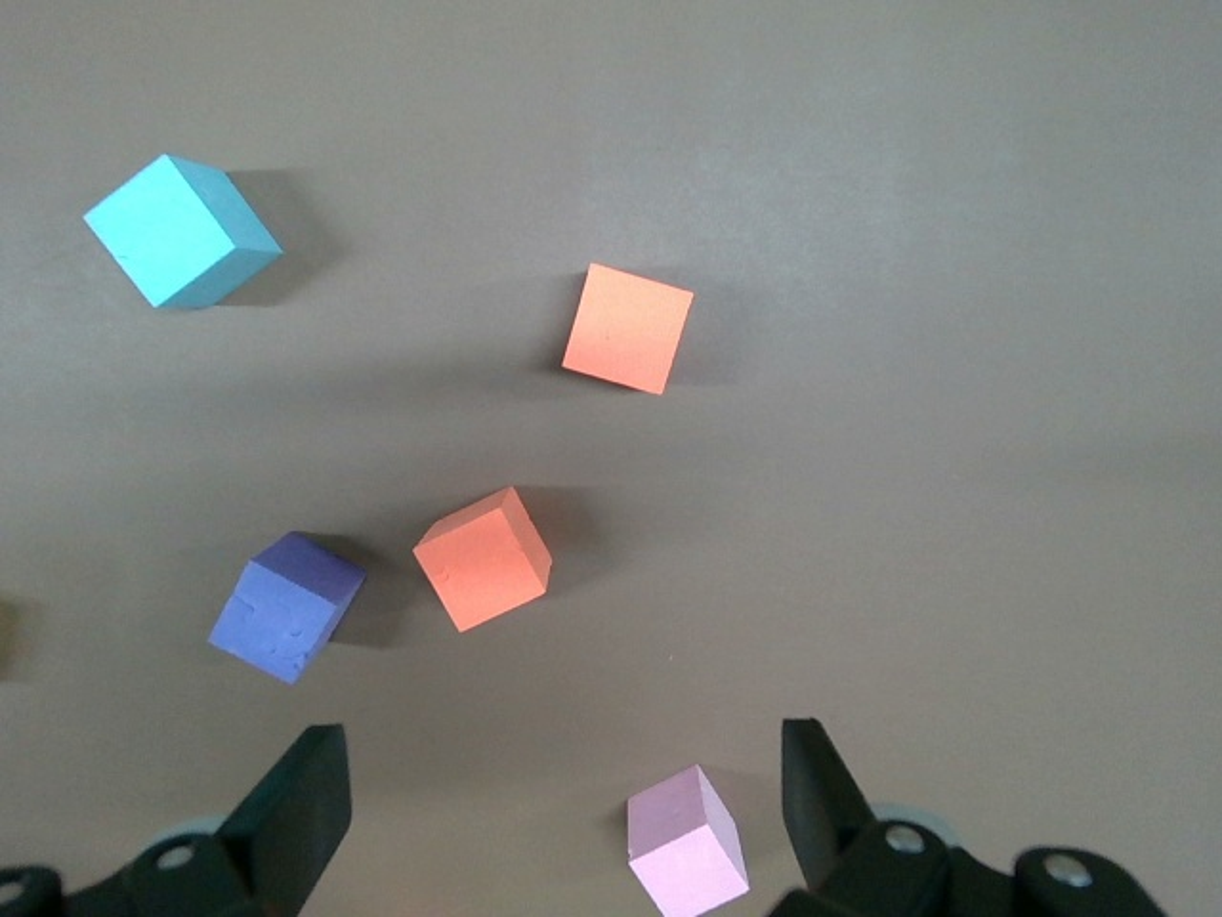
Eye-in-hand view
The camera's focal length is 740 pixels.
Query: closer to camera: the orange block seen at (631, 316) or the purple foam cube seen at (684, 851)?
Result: The orange block
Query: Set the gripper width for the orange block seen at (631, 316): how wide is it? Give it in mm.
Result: Approx. 57 millimetres
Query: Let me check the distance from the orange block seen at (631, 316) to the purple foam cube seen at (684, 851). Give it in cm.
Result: Approx. 34.2 centimetres
